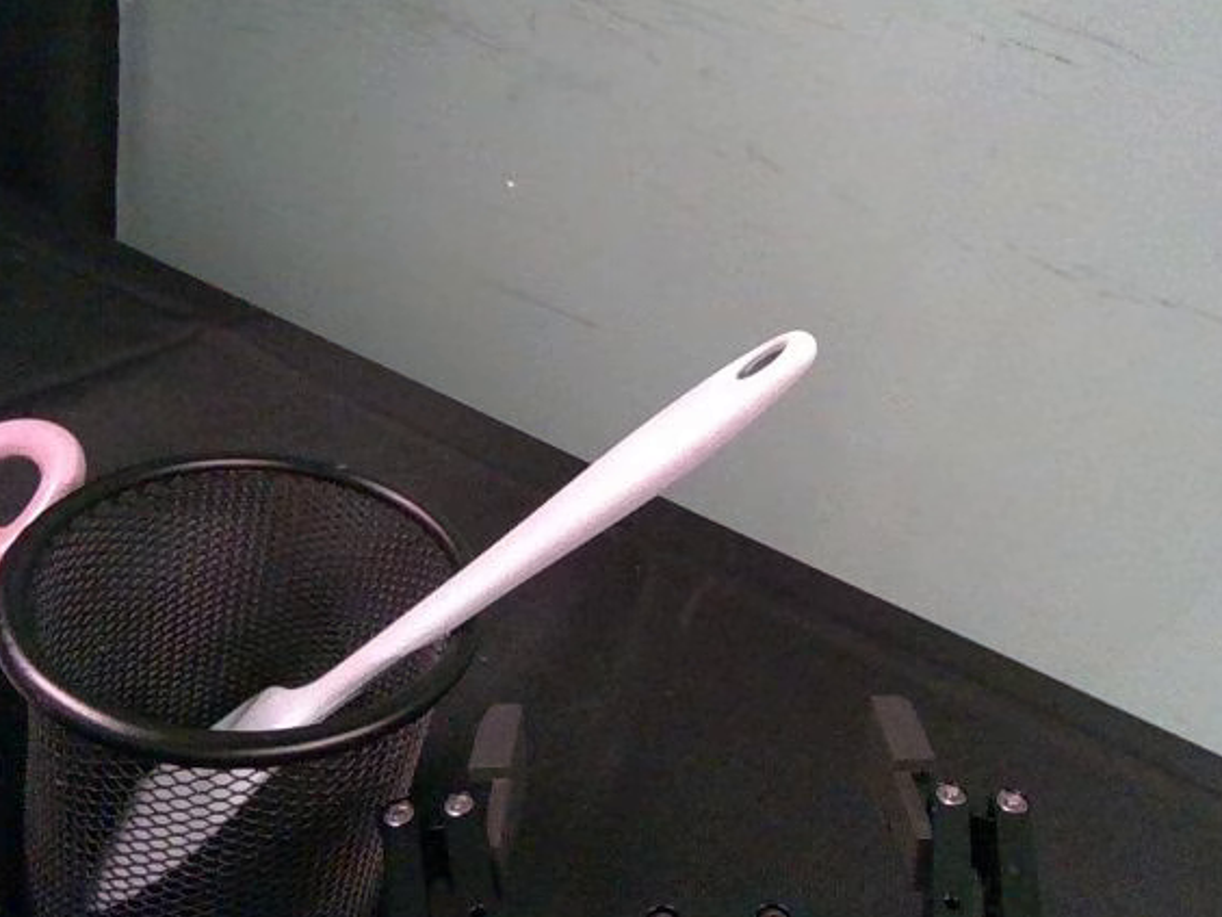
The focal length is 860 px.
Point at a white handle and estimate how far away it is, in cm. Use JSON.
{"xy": [685, 434], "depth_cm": 15.9}
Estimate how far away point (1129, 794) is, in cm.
35.4
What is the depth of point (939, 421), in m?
0.708
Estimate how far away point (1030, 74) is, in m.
0.598
